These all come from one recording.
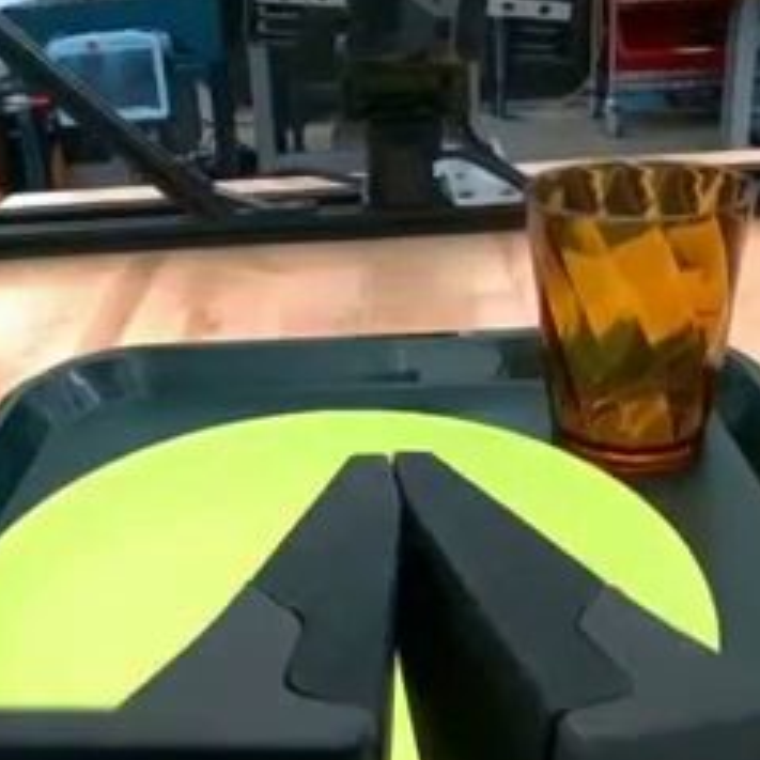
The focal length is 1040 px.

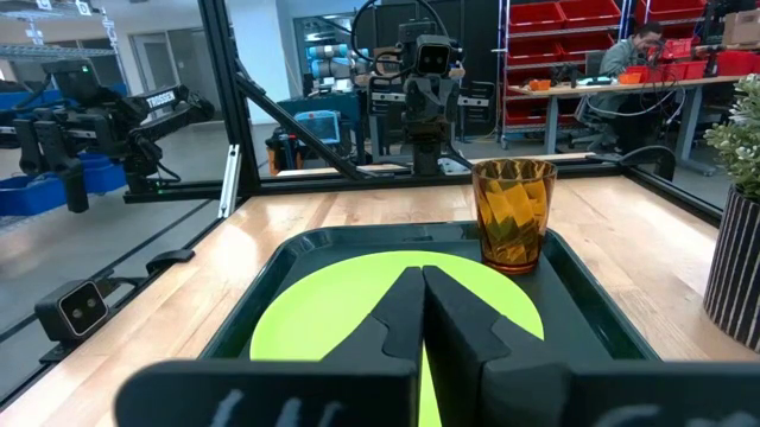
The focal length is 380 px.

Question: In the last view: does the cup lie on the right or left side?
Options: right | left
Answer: right

